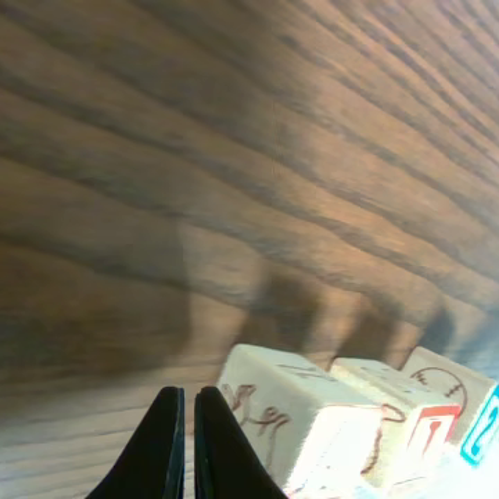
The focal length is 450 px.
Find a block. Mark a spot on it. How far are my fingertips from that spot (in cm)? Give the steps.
Where the fingertips would meet: at (182, 409), depth: about 9.5 cm
Block: at (308, 420), depth: about 9.6 cm
Forward = object depth - fingertip depth = 9.6 - 9.5 = 0.1 cm
Right of the fingertips: about 2.7 cm
Down from the fingertips: about 0.3 cm
Distance = sqrt(forward^2 + right^2 + down^2) = sqrt(0.1^2 + 2.7^2 + 0.3^2) = 2.7 cm
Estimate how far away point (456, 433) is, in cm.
15.4
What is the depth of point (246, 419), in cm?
10.8
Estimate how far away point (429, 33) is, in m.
0.128
